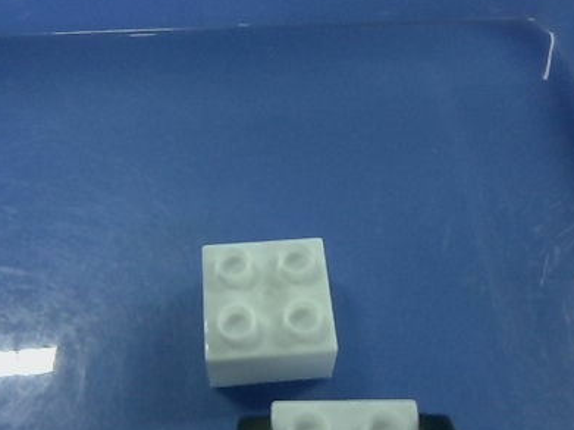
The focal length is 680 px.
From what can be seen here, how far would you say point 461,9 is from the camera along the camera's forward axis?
0.829ft

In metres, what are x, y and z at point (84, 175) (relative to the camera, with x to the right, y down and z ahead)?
(-0.063, -0.012, 0.213)

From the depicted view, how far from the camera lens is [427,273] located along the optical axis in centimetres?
19.9

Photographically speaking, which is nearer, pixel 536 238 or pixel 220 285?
pixel 220 285

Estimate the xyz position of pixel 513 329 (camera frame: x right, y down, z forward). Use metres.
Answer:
(0.063, 0.032, 0.190)

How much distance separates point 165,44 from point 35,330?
0.112 meters

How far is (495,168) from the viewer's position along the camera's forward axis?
0.220 metres

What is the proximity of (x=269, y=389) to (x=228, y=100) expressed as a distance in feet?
0.330

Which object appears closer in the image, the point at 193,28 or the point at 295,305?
the point at 295,305

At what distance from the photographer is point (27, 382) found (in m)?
0.178

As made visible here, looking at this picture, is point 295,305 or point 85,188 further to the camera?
point 85,188

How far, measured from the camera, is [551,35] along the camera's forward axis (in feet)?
0.820

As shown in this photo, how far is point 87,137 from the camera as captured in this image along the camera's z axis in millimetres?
221

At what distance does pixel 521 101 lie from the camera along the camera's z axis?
235 mm

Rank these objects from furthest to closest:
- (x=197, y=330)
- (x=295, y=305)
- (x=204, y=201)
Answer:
(x=204, y=201) > (x=197, y=330) > (x=295, y=305)

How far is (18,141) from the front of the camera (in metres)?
0.220

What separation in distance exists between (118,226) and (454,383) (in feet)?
0.347

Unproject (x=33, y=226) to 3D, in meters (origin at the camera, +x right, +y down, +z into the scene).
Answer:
(-0.075, 0.003, 0.203)

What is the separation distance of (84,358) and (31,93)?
98 mm

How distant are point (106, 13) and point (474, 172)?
0.454 feet

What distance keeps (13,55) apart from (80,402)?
12.9 cm

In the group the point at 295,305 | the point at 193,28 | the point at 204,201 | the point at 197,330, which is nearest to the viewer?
the point at 295,305

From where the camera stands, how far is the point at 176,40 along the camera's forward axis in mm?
245
